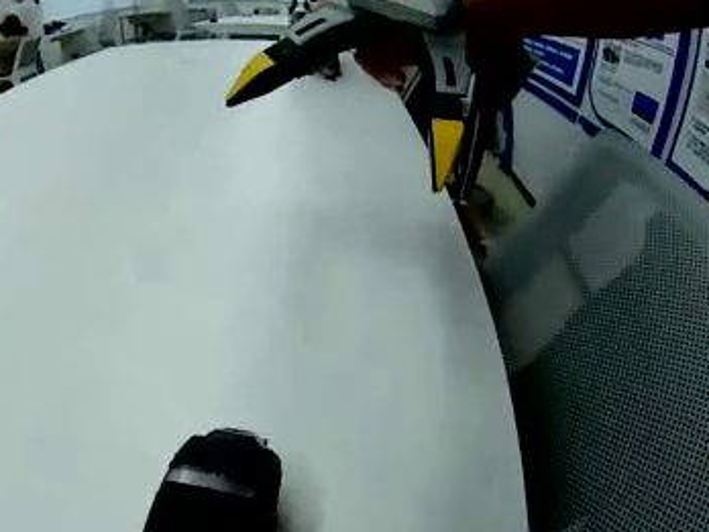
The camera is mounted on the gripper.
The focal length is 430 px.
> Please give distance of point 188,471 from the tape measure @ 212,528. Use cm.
2.3 centimeters
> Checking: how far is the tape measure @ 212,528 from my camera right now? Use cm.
11.9 centimeters
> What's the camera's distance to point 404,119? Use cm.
76.7 centimeters
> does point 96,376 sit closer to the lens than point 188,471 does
no
